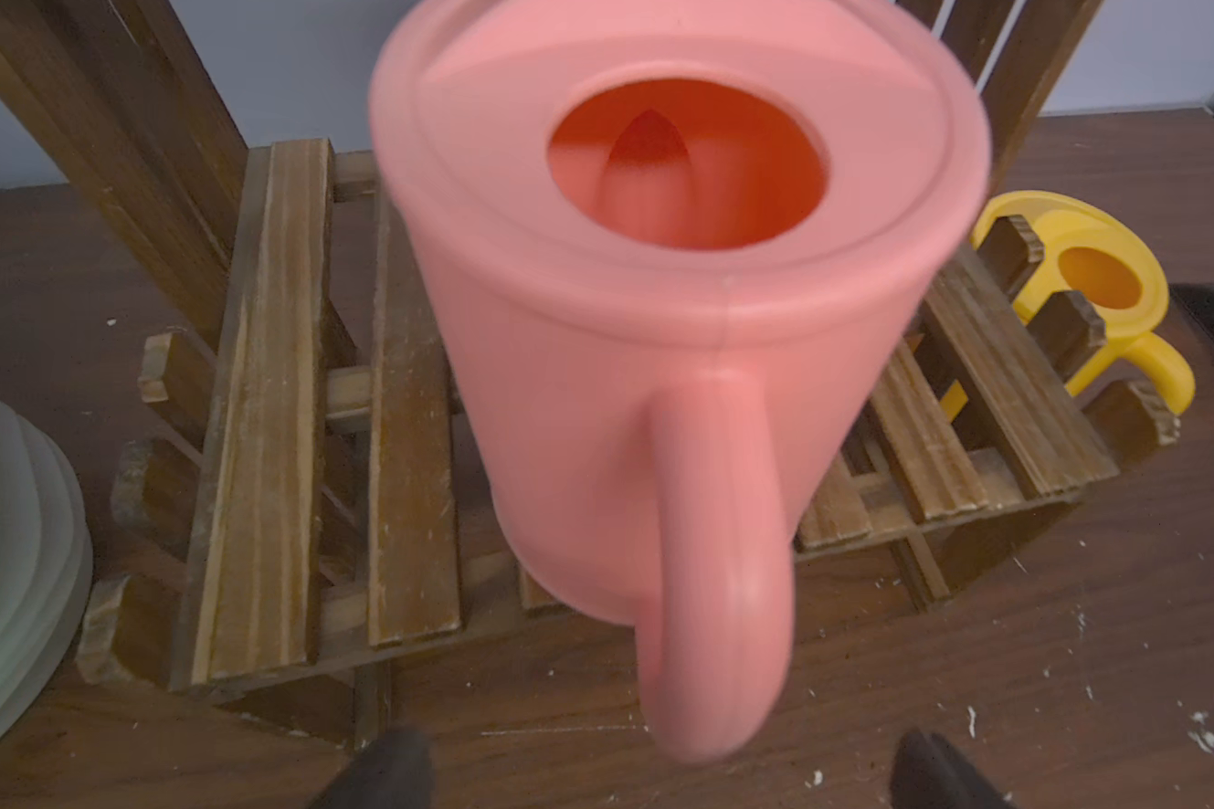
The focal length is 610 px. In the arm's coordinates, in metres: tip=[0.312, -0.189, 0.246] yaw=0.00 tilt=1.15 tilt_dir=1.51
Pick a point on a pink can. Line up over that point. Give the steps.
Pink can: pixel (633, 368)
Spot straight below the gripper: (656, 741)
Offset right in the image ≈ -0.008 m
Offset up in the image ≈ 0.030 m
Image right, in the arm's axes = (cos(yaw), sin(yaw)) = (cos(0.00), sin(0.00)) = (1.000, 0.000)
Image up, in the arm's axes = (-sin(yaw), cos(yaw)) = (0.000, 1.000)
Move = offset right × image right + offset up × image up = -0.008 × (1.000, 0.000) + 0.030 × (0.000, 1.000) = (-0.008, 0.030) m
New position = tip + move = (0.312, -0.189) + (-0.008, 0.030) = (0.304, -0.159) m
Distance to move = √((-0.008)² + 0.030²) = 0.031 m
Lined up before the move (within 0.02 m)? 0.031 ≥ 0.02, so no
